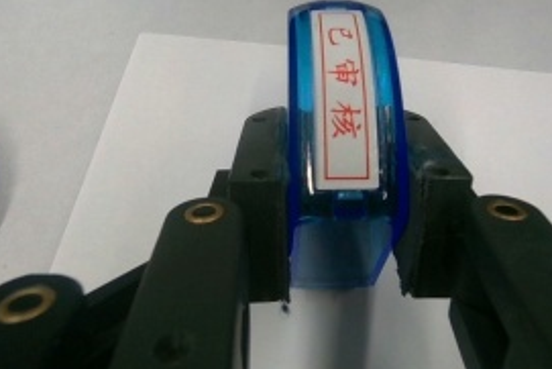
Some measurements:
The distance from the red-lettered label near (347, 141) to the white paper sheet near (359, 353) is 5 centimeters.
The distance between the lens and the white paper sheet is 11 centimeters.
